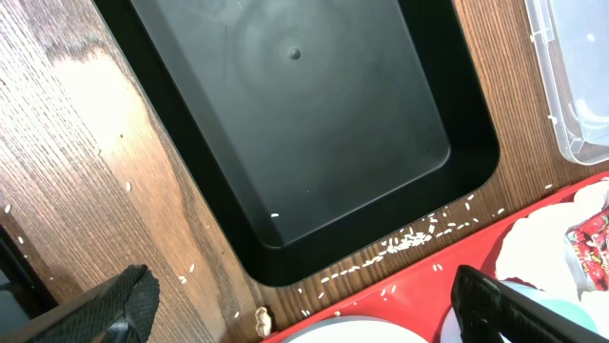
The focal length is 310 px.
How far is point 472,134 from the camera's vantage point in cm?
21.6

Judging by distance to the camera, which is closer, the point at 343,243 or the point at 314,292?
the point at 343,243

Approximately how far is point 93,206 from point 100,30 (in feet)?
0.389

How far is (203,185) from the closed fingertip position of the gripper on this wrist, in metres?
0.115

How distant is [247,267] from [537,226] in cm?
24.0

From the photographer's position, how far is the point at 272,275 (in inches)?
8.13

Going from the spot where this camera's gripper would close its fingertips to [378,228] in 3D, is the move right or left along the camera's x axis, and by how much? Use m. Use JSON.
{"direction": "right", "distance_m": 0.052}

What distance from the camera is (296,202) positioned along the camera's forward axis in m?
0.233

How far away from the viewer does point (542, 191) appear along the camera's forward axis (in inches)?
10.41

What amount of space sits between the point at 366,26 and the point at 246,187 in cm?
14.3

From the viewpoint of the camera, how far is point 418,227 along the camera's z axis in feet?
0.832

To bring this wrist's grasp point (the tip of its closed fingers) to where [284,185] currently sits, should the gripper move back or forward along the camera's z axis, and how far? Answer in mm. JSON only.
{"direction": "forward", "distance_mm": 134}

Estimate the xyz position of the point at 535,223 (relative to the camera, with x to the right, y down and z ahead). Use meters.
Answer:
(0.193, 0.043, 0.256)

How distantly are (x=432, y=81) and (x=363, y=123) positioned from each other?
0.059 metres

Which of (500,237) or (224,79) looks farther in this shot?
(500,237)

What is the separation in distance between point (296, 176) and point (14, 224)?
0.649ft

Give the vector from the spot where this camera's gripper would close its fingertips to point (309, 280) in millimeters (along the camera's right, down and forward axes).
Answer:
(5, 53, 153)

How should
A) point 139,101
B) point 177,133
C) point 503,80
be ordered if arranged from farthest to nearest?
point 503,80, point 139,101, point 177,133

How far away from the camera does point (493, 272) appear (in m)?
0.253

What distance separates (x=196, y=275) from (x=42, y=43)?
18.7 centimetres

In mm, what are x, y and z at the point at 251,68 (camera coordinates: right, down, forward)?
(-37, -72, 213)

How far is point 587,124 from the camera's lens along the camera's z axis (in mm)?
253

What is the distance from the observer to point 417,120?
0.234 metres

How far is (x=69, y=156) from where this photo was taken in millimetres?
209

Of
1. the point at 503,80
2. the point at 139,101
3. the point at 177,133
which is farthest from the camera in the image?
the point at 503,80

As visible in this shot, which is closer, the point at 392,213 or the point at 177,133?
the point at 177,133

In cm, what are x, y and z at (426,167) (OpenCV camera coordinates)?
(9.6, -0.4, 24.1)
